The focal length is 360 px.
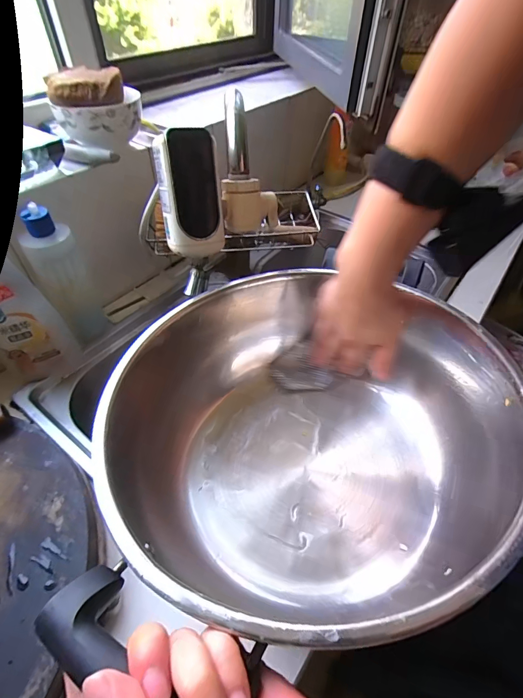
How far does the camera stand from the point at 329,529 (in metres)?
0.321

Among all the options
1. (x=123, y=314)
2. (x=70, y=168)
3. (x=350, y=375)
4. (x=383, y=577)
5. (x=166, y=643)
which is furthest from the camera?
(x=123, y=314)

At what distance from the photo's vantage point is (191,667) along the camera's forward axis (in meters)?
0.148

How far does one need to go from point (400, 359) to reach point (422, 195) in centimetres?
14.4

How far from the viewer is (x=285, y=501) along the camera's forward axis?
0.345 metres

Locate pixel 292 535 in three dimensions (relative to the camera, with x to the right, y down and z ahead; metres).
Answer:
(0.028, 0.165, 0.319)

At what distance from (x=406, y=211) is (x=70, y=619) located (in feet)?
0.992

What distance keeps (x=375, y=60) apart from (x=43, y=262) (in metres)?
0.561

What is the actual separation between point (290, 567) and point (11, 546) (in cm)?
26.8

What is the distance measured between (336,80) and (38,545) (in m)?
0.768

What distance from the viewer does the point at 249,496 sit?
0.348m

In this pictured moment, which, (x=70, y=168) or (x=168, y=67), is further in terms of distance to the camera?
(x=168, y=67)

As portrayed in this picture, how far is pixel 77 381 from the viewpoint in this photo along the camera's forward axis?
20.86 inches

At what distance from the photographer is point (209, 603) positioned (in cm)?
17.7

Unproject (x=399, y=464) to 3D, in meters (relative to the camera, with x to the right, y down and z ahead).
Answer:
(0.137, 0.115, 0.357)

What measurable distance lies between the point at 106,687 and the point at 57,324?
1.535ft

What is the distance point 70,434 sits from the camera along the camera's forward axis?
483mm

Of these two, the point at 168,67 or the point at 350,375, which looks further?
the point at 168,67

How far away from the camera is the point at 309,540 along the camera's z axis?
0.314 meters

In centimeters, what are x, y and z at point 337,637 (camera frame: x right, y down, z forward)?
(3.4, 12.9, 16.0)

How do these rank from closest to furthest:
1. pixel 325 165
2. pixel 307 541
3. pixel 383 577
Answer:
pixel 383 577
pixel 307 541
pixel 325 165

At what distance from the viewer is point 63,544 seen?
346mm

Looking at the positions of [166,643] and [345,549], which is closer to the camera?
[166,643]
